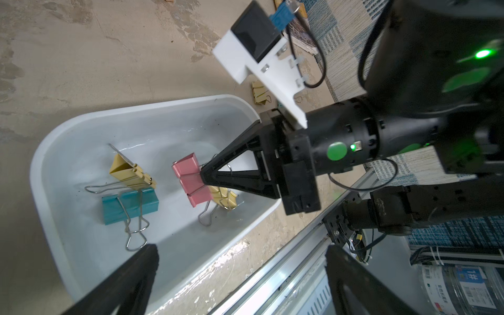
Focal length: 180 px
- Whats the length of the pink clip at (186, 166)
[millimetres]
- 48 mm
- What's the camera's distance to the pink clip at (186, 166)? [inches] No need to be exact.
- 7 in
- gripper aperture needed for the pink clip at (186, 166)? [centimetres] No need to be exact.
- 2 cm
